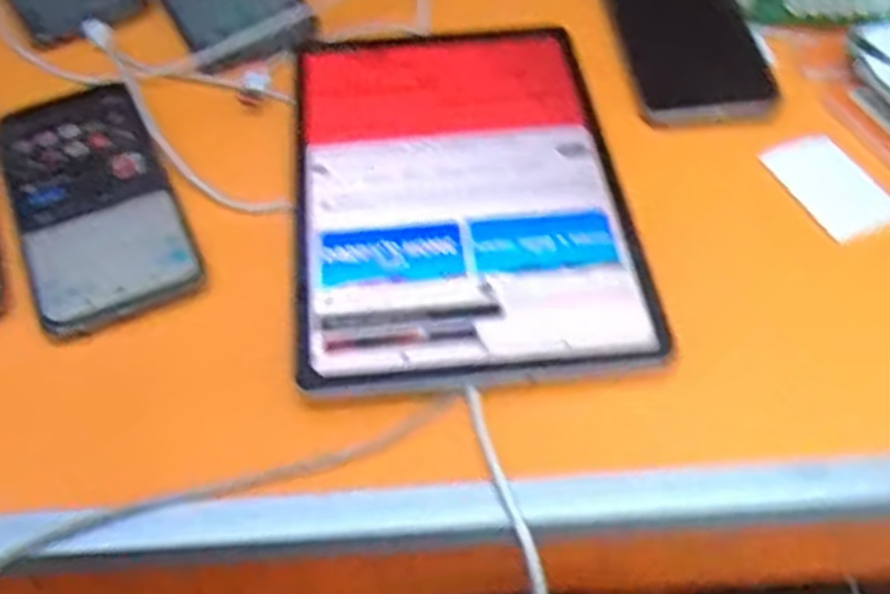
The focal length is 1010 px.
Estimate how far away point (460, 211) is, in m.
0.511
